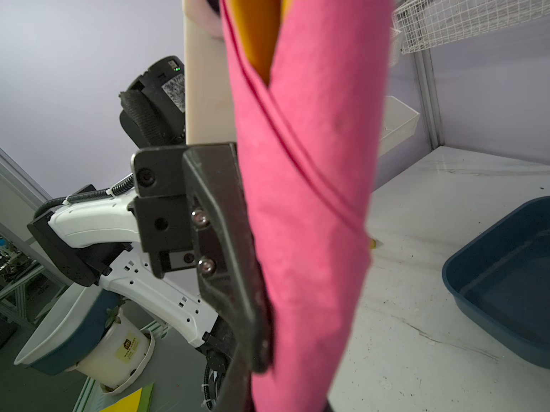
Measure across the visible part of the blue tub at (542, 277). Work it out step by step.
Physical span ~ 23.5 cm
Opposite edges: (528, 201), (528, 361)
Apparent span = 361 - 201 = 160 px
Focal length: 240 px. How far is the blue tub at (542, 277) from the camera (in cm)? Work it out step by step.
Depth = focal length * physical span / apparent span = 240 * 23.5 / 160 = 35.2 cm
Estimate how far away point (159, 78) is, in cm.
17.1
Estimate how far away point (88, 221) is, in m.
0.316
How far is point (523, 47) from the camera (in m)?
0.473
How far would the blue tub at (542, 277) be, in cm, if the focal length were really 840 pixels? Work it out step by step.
Depth = focal length * physical span / apparent span = 840 * 23.5 / 160 = 123.4 cm
